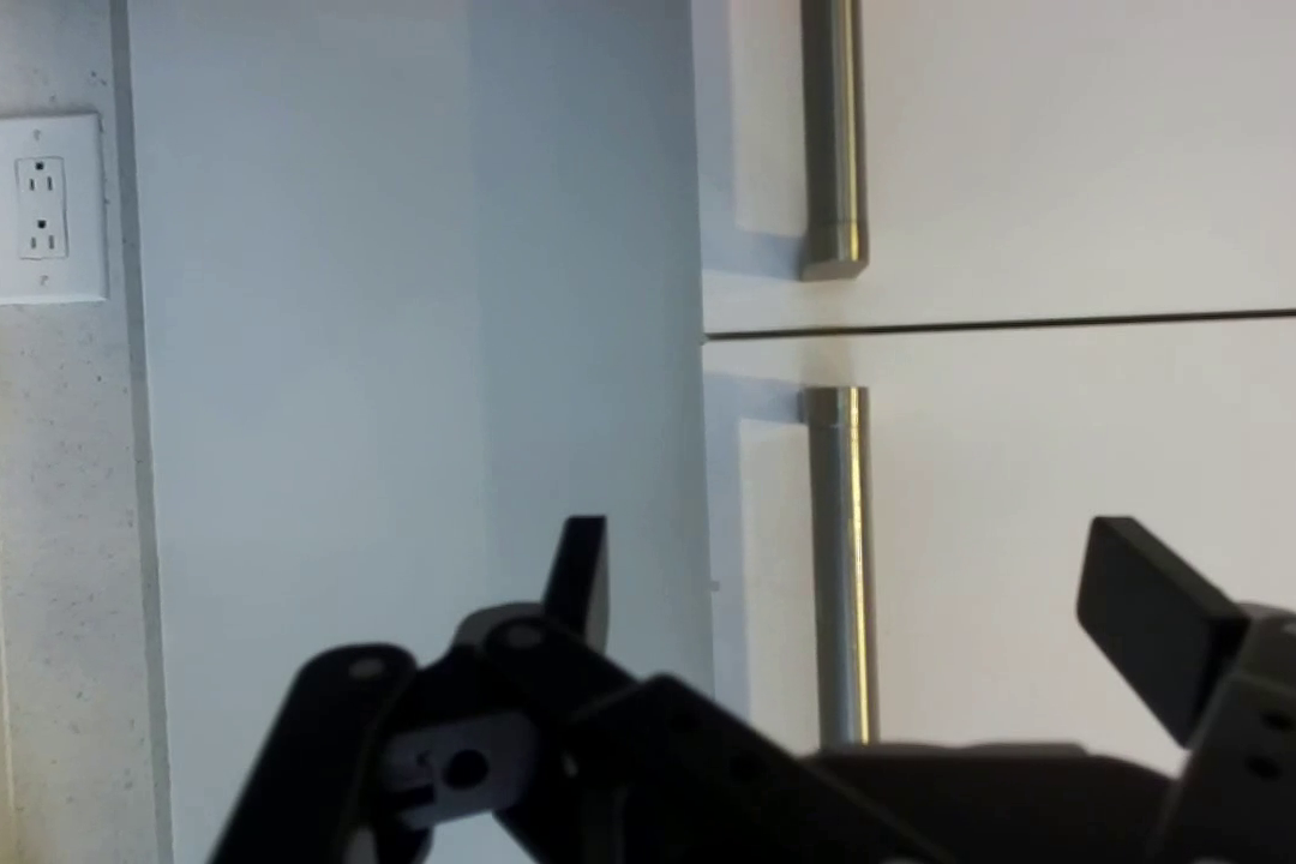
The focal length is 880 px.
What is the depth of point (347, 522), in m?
0.590
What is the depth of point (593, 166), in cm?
57.0
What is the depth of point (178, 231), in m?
0.585
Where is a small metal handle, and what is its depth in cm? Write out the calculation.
Location: (833, 403)
Endpoints: (813, 566), (872, 564)
Size in the image = √((872 − 813)² + (566 − 564)²) = 59 px
Real size ≈ 1.5 cm
Depth = focal length × real size / size in the image = 880 × 1.5 / 59 = 22.4 cm
